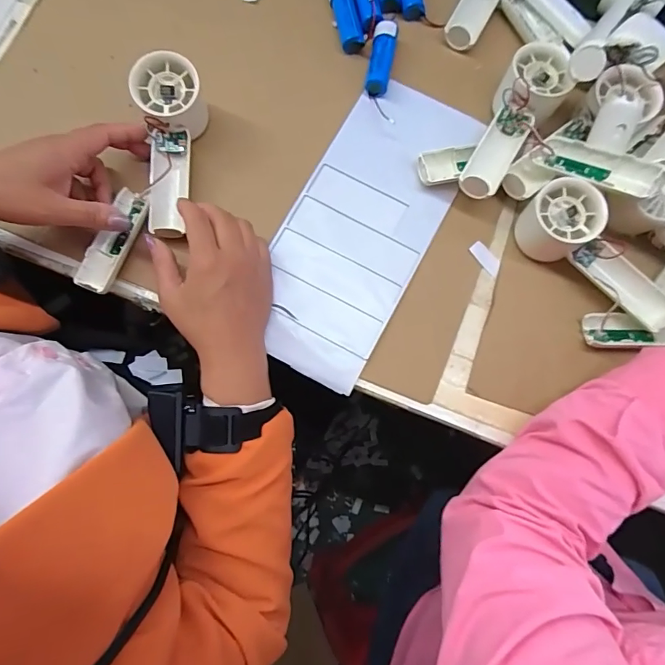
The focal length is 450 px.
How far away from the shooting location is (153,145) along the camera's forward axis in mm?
410

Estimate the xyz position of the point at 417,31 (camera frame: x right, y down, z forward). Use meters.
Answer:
(0.088, -0.311, 0.469)

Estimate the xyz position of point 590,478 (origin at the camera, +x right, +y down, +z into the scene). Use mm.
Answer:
(180, 102, 317)

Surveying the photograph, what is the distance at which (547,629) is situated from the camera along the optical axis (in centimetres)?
24.8

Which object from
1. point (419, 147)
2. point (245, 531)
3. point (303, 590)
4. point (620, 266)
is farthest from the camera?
point (303, 590)

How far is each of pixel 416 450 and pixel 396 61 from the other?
0.835 m

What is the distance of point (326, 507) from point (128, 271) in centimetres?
82.4

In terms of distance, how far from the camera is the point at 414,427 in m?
1.078

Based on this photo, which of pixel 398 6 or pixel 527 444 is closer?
pixel 527 444

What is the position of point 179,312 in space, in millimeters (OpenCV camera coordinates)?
(-122, -16, 363)

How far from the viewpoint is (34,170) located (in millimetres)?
342

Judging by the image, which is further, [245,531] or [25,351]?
[245,531]

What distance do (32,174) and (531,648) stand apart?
1.477 ft

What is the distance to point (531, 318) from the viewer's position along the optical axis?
0.409 m

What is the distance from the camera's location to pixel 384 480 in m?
1.077

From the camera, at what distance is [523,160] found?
408mm

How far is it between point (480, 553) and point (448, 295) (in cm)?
21.1

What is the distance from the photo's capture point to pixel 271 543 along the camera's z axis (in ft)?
1.137

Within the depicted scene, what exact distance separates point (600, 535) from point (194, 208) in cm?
40.1

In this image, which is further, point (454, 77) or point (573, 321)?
point (454, 77)

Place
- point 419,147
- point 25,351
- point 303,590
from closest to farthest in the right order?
point 25,351
point 419,147
point 303,590

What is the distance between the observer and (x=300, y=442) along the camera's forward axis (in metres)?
1.101

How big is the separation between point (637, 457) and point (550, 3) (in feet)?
1.451
